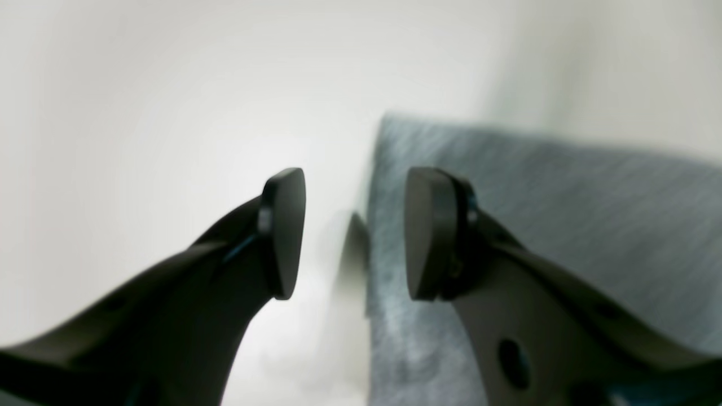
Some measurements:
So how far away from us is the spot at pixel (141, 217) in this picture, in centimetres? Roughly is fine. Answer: The spot at pixel (141, 217) sits about 19 centimetres away.
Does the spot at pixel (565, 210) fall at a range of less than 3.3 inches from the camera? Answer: No
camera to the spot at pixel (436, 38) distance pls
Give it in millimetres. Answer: The spot at pixel (436, 38) sits about 195 millimetres away.
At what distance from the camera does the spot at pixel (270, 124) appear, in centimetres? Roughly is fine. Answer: It's roughly 19 centimetres from the lens.
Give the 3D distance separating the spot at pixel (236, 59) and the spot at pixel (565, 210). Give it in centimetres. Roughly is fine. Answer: Around 23 centimetres.
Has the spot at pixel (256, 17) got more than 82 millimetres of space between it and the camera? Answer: Yes
